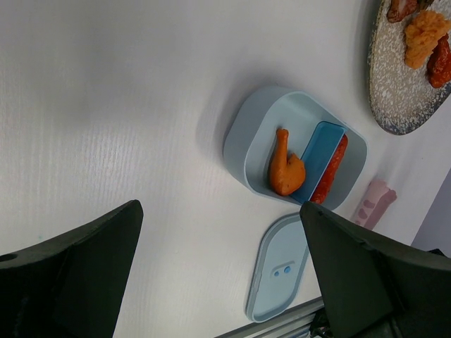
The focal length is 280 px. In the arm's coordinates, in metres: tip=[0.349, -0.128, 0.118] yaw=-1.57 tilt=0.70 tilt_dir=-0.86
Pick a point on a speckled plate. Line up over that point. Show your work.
Speckled plate: pixel (404, 100)
Where the gripper would land: (156, 149)
Gap right in the image ≈ 0.368 m
Gap up in the image ≈ 0.013 m
Image right, in the arm's axes = (cos(yaw), sin(yaw)) = (cos(-1.57), sin(-1.57)) = (0.001, -1.000)
Image up, in the arm's axes = (-sin(yaw), cos(yaw)) = (1.000, 0.001)
Move = gap right × image right + gap up × image up = 0.368 × (0.001, -1.000) + 0.013 × (1.000, 0.001) = (0.013, -0.368) m
Goal = tip + move = (0.349, -0.128) + (0.013, -0.368) = (0.362, -0.496) m
Distance to move = √(0.013² + (-0.368)²) = 0.368 m
Lined up before the move (within 0.02 m)? 0.368 ≥ 0.02, so no
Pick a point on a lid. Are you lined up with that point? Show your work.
Lid: pixel (282, 256)
Where the gripper would land: (156, 149)
Gap right in the image ≈ 0.166 m
Gap up in the image ≈ -0.192 m
Image right, in the arm's axes = (cos(yaw), sin(yaw)) = (cos(-1.57), sin(-1.57)) = (0.001, -1.000)
Image up, in the arm's axes = (-sin(yaw), cos(yaw)) = (1.000, 0.001)
Move = gap right × image right + gap up × image up = 0.166 × (0.001, -1.000) + (-0.192) × (1.000, 0.001) = (-0.192, -0.166) m
Goal = tip + move = (0.349, -0.128) + (-0.192, -0.166) = (0.157, -0.294) m
Distance to move = √((-0.192)² + (-0.166)²) = 0.254 m
Lined up (within 0.02 m)? 0.254 ≥ 0.02, so no
